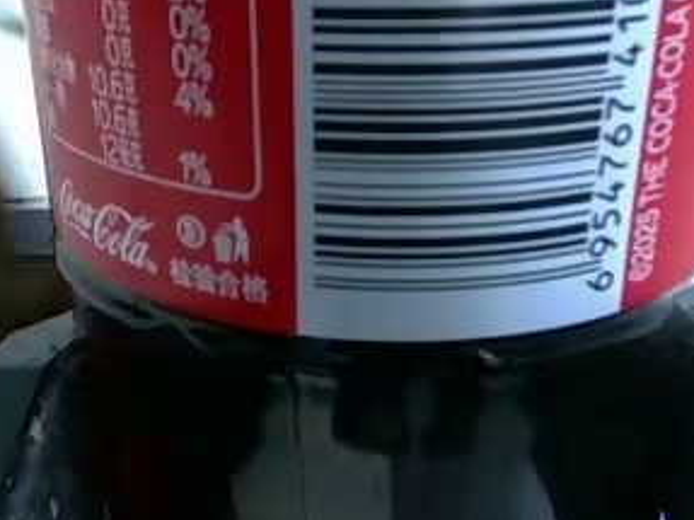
Please tell me the depth of pixel 525,206 as seen from the camera. (in meters) Roughly is fine. Tell me briefly.
=> Depth: 0.06 m.
What distance is pixel 81,509 from the camera at, in meters? Roughly is fine. Tell me briefly.
=> I'd estimate 0.08 m.
Distance from camera to pixel 49,347: does it exceed 0.2 m?
=> No
What's the depth of pixel 42,44 in this frame, in meters? Roughly is fine. Tell me briefly.
=> Depth: 0.07 m.
Find the distance between pixel 460,245 and the camera. (in meters) Roughly is fine. Tell me briefly.
=> About 0.06 m.
What depth would a depth sensor at the camera report for pixel 13,441, in meters? Roughly is fine. Tell me briefly.
=> 0.07 m.
